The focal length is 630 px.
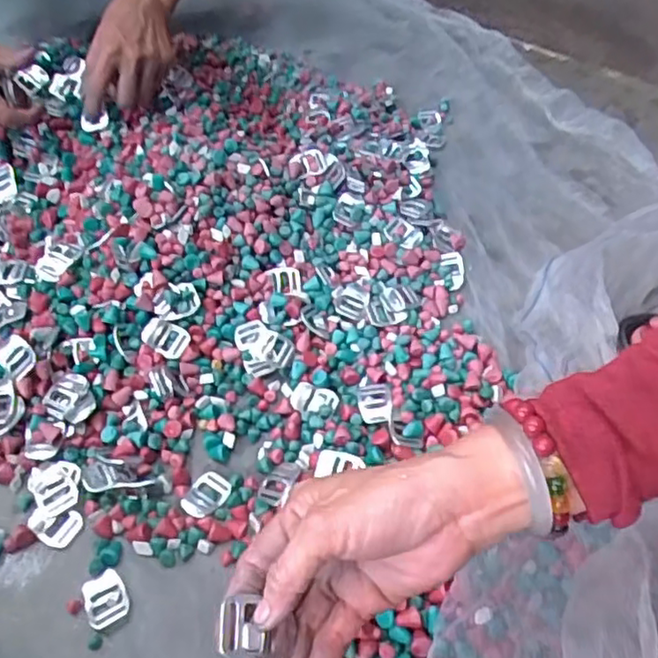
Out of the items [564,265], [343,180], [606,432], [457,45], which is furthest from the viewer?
[457,45]

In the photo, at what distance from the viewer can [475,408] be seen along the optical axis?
527 mm

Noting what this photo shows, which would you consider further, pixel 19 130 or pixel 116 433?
pixel 19 130

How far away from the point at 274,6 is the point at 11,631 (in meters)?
0.839

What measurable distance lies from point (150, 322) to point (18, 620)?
0.250 m

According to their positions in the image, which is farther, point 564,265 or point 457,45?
point 457,45

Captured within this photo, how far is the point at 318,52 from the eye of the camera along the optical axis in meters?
0.910

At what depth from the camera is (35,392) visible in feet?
1.728

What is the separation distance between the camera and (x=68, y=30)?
82.5cm

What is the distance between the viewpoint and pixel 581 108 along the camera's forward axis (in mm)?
798

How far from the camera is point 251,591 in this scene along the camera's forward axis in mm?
304

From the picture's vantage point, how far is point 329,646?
0.982 feet

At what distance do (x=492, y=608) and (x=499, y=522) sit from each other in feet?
0.581

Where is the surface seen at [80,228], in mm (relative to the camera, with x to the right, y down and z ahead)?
(-235, -96, 601)

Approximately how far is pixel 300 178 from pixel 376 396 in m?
0.255

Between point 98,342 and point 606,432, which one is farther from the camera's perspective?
point 98,342

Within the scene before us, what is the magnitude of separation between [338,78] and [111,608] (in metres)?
0.699

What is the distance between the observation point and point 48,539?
0.473 m

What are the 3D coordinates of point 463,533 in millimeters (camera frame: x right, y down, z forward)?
(62, 94, 292)

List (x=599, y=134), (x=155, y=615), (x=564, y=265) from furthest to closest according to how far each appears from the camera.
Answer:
(x=599, y=134), (x=564, y=265), (x=155, y=615)

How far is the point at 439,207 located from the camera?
0.695m

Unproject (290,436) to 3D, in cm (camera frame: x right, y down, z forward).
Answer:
(-3.2, 8.9, 52.8)

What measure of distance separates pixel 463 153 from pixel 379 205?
17.6cm
